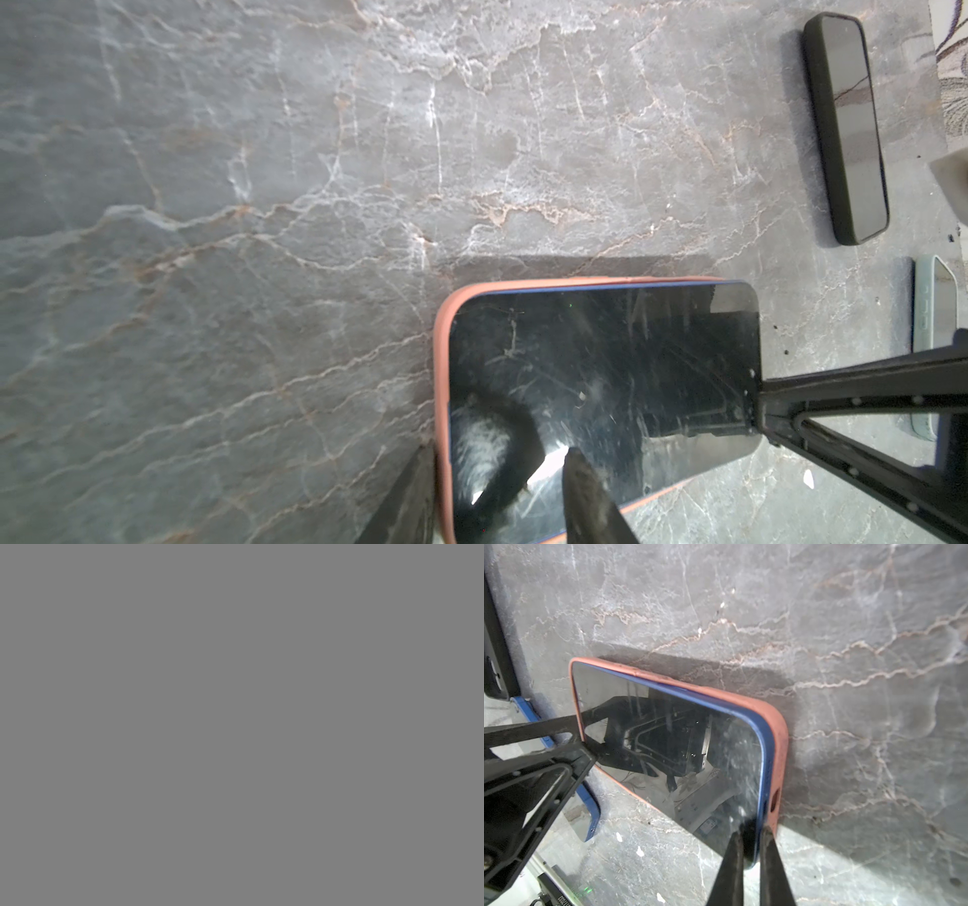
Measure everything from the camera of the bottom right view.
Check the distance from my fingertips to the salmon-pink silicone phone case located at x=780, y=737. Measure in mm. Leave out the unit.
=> 45
